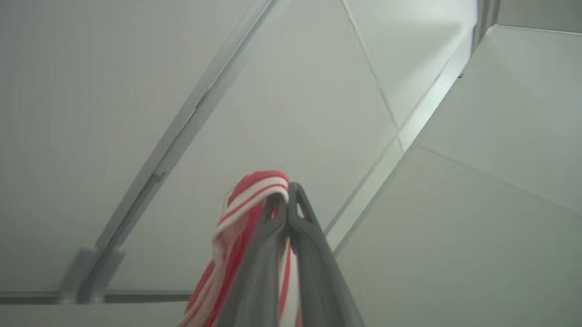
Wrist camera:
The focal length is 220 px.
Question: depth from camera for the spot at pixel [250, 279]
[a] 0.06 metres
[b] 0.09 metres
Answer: a

